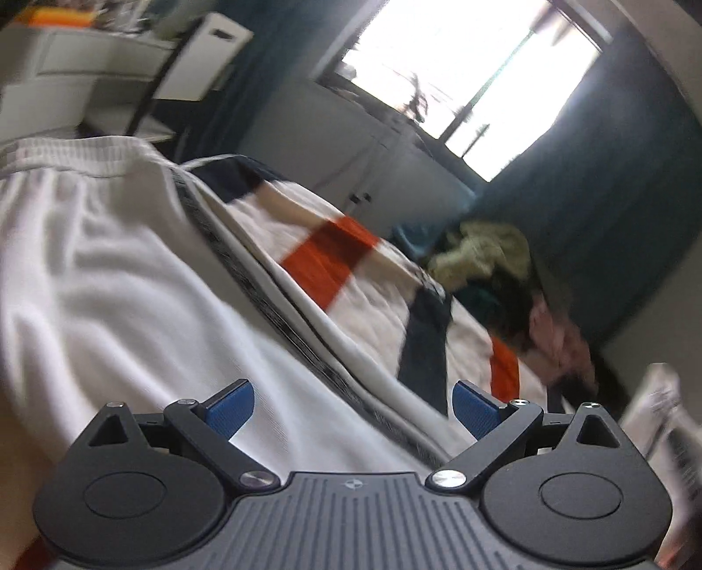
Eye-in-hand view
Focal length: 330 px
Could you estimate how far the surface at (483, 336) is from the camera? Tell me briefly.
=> 2.1 feet from the camera.
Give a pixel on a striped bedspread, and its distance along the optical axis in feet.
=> (325, 259), 1.6 feet
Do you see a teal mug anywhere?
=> No
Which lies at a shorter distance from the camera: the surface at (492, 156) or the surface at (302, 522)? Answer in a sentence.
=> Pretty sure it's the surface at (302, 522).
